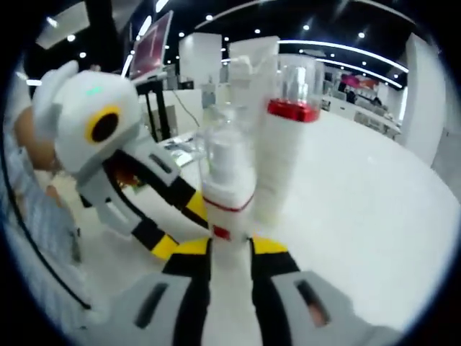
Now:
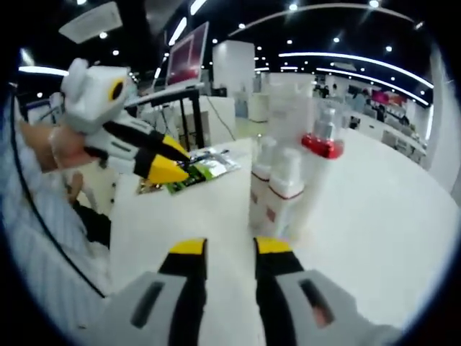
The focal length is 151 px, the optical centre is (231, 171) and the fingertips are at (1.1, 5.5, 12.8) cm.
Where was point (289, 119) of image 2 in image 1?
[253, 86]
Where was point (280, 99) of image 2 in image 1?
[243, 68]
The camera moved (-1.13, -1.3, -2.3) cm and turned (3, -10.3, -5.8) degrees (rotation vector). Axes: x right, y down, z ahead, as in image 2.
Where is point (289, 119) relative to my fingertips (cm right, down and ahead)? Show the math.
Same point in image 1: (253, 86)
Lens distortion: too large to triangulate
Depth by eye ~ 13.8 cm
Right of the camera ~ 5.9 cm
Down from the camera ~ -5.3 cm
Offset = (right, down, depth) - fingertips = (5.9, -5.3, 13.8) - (1.1, 5.5, 12.8) = (4.8, -10.8, 1.0) cm
Between the fingers? no
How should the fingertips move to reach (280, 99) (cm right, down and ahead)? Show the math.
Same point in image 1: (243, 68)
Lens distortion: too large to triangulate
Depth by eye ~ 14.2 cm
Right of the camera ~ 5.3 cm
Down from the camera ~ -7.7 cm
Offset = (right, down, depth) - fingertips = (5.3, -7.7, 14.2) - (1.1, 5.5, 12.8) = (4.2, -13.2, 1.4) cm
Between the fingers? no
